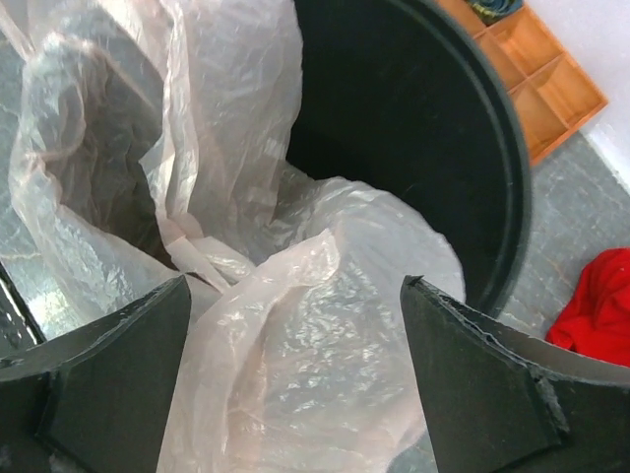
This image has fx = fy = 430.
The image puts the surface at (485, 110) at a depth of 23.9 cm.
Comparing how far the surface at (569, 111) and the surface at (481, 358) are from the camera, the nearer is the surface at (481, 358).
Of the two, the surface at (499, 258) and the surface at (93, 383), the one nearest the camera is the surface at (93, 383).
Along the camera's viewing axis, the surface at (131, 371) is 9.5 cm out.
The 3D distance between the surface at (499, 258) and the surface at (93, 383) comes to 19.0 cm.
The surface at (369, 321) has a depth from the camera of 16.7 cm.
